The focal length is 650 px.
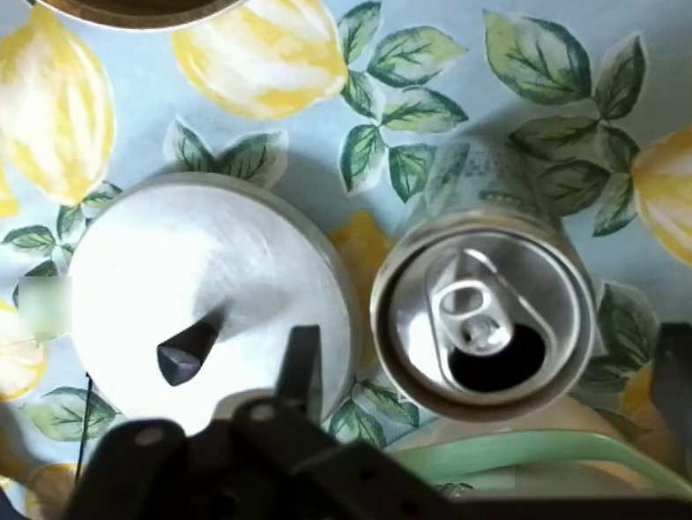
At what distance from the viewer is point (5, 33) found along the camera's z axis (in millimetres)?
322

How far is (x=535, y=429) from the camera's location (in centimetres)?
25.1

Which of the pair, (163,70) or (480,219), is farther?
(163,70)

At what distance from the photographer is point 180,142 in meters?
0.32

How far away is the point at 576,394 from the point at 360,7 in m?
0.21

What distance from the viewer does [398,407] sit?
0.34 meters

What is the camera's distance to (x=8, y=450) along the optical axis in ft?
1.34

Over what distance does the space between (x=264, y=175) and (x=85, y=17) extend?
10.1 centimetres

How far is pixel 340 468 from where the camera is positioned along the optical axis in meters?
0.09

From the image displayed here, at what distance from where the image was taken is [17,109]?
0.33 metres

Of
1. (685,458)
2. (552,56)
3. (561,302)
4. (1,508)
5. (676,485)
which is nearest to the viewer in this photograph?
(561,302)

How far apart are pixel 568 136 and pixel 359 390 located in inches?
6.49

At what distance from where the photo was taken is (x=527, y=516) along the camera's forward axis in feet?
0.29

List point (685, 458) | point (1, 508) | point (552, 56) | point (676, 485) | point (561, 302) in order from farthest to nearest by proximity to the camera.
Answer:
point (1, 508) → point (685, 458) → point (552, 56) → point (676, 485) → point (561, 302)

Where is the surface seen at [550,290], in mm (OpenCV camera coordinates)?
(54, 8, 169)

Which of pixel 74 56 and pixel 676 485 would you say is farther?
pixel 74 56

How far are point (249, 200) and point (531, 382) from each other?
16.9 cm

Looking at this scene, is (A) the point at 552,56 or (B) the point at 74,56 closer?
(A) the point at 552,56

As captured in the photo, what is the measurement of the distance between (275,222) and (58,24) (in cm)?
14.1

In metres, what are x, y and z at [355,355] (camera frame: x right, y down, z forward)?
(0.005, 0.048, 0.323)

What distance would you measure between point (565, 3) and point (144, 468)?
0.25 meters

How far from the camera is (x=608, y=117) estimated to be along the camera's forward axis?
0.901 feet

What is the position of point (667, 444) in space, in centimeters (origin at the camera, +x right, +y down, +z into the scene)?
(15.5, 8.9, 30.4)
